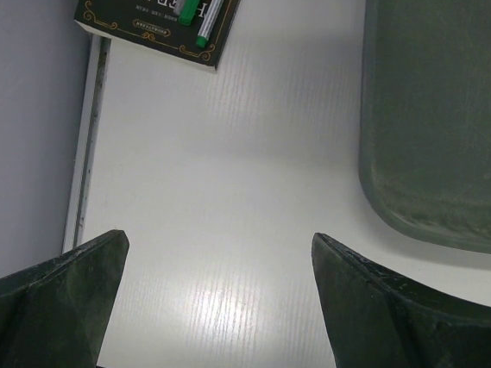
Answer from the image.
Distance, please: fingertips to the dark book near (139, 16).
28.1 cm
